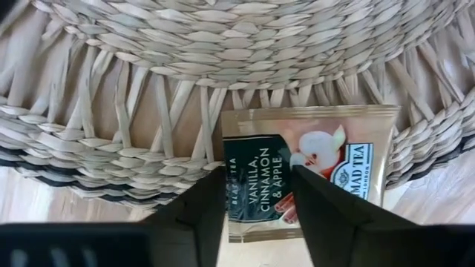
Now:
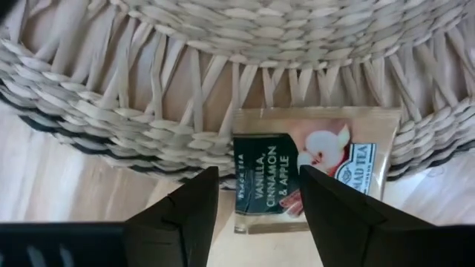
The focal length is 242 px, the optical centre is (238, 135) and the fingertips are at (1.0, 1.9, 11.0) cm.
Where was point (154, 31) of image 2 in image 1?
[116, 59]
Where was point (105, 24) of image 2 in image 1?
[62, 54]
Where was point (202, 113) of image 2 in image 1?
[171, 139]
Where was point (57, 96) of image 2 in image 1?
[16, 129]
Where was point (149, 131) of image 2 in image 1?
[118, 160]
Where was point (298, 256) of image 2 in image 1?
out of view
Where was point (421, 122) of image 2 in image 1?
[399, 136]
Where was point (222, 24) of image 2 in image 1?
[186, 48]
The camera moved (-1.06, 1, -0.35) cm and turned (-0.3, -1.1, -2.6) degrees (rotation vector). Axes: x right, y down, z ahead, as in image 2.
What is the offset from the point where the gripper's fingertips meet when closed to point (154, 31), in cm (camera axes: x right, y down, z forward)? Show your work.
In image 1: (116, 59)
Lens distortion: small
With the camera's turn undone = (116, 59) rotated by (0.3, 1.1, 2.6) degrees = (125, 53)
Disparity in x = 125 − 154 = -29 px
Pixels from centre = 125 − 238 = -113 px
Depth = (focal length × move right − pixels from centre × move ahead) / disparity = (242 × (-1.06) − (-113) × (-0.35)) / (-29) = (-256.52 − 39.55) / (-29) = -296.07 / (-29) = 10.2 cm
Right of the camera = (x − centre x) × depth / focal length = (154 − 238) × 10.2 / 242 = -3.5 cm
Down from the camera = (y − centre y) × depth / focal length = (31 − 135) × 10.2 / 242 = -4.4 cm
From the fingertips = (right, down, depth) − fingertips = (-3.5, -4.4, 10.2) − (1.0, 1.9, 11.0) = (-4.5, -6.3, -0.8) cm
If I closed now, would that point be between the fingertips? no
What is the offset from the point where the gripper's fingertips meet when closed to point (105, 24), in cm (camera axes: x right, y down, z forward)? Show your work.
In image 1: (62, 54)
Lens distortion: small
With the camera's turn undone = (62, 54) rotated by (0.3, 1.1, 2.6) degrees = (73, 46)
Disparity in x = 73 − 105 = -32 px
Pixels from centre = 73 − 238 = -165 px
Depth = (focal length × move right − pixels from centre × move ahead) / disparity = (242 × (-1.06) − (-165) × (-0.35)) / (-32) = (-256.52 − 57.75) / (-32) = -314.27 / (-32) = 9.8 cm
Right of the camera = (x − centre x) × depth / focal length = (105 − 238) × 9.8 / 242 = -5.4 cm
Down from the camera = (y − centre y) × depth / focal length = (24 − 135) × 9.8 / 242 = -4.5 cm
From the fingertips = (right, down, depth) − fingertips = (-5.4, -4.5, 9.8) − (1.0, 1.9, 11.0) = (-6.4, -6.4, -1.2) cm
If I closed now, would that point be between the fingertips? no
